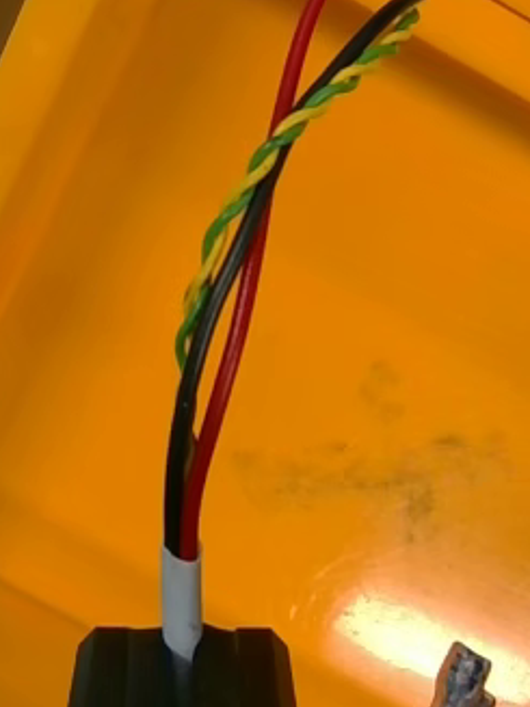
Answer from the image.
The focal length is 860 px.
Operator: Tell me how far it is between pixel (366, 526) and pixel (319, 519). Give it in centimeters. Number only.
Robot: 1.8
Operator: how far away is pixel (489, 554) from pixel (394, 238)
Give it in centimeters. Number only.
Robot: 12.9
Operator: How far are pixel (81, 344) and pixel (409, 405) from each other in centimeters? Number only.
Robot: 11.9
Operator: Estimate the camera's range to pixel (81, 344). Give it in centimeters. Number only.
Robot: 30.9
